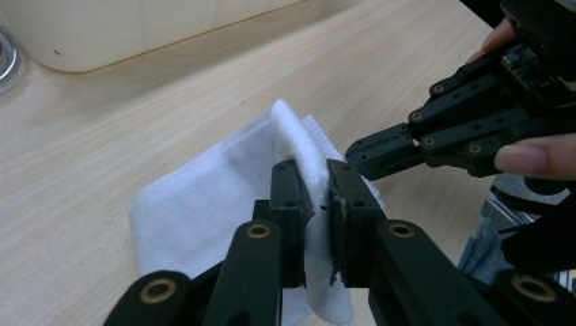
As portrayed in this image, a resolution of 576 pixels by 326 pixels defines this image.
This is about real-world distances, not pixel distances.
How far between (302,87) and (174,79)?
0.316 ft

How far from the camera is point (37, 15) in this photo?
0.137 metres

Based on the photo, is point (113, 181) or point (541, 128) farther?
point (113, 181)

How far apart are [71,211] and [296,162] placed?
11.8cm

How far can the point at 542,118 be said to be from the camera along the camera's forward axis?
0.137 meters

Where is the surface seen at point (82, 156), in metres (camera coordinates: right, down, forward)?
(-0.110, -0.003, 0.156)

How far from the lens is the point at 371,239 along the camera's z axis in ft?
0.247

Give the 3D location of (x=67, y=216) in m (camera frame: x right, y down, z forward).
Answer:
(-0.107, 0.026, 0.141)

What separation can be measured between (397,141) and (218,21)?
0.157 m

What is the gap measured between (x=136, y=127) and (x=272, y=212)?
133 millimetres

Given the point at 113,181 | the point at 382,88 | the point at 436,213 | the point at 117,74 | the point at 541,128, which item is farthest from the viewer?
the point at 382,88

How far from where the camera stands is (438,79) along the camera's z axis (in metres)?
0.315

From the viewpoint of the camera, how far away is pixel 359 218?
0.246ft

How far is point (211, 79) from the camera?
0.210 m

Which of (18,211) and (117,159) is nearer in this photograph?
(18,211)

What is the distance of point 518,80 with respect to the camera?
149mm

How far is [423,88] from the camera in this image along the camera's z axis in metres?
0.297

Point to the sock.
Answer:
[204, 204]
